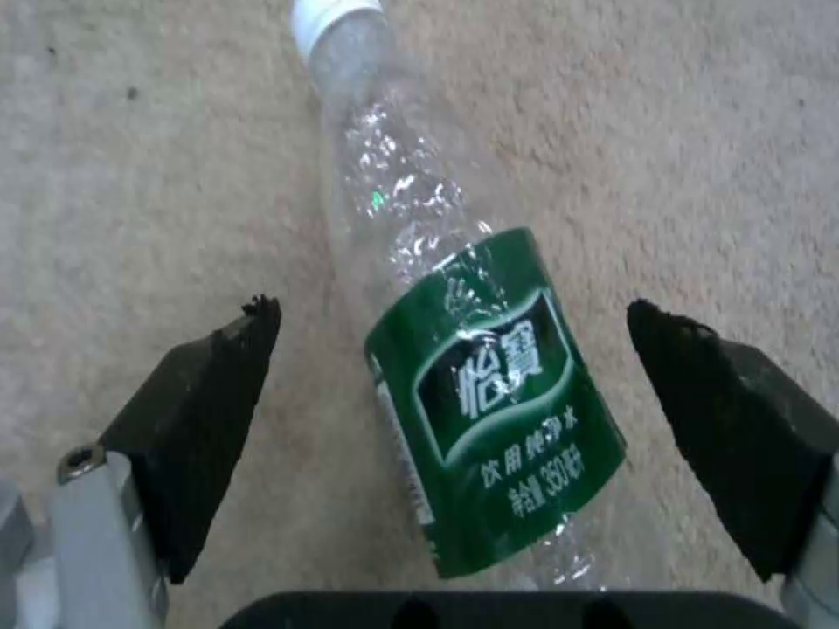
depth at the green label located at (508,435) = 9.6 cm.
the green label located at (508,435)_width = 4.8 cm.
